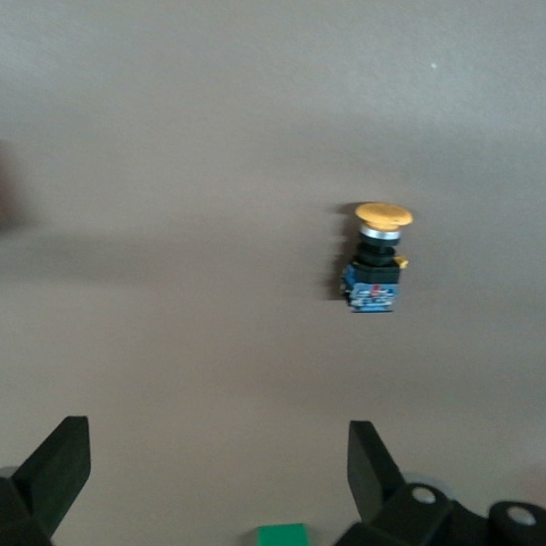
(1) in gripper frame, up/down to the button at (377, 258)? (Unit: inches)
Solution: 2.5 inches up.
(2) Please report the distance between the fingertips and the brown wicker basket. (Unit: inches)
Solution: Can't see any brown wicker basket.
